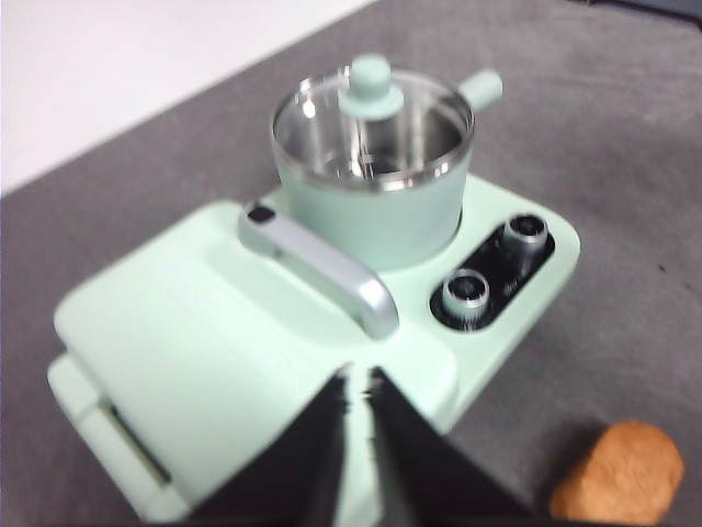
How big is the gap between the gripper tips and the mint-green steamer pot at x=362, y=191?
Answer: approximately 9.0 inches
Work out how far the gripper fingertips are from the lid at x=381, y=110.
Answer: approximately 10.7 inches
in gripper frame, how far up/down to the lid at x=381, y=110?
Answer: 1.9 inches up
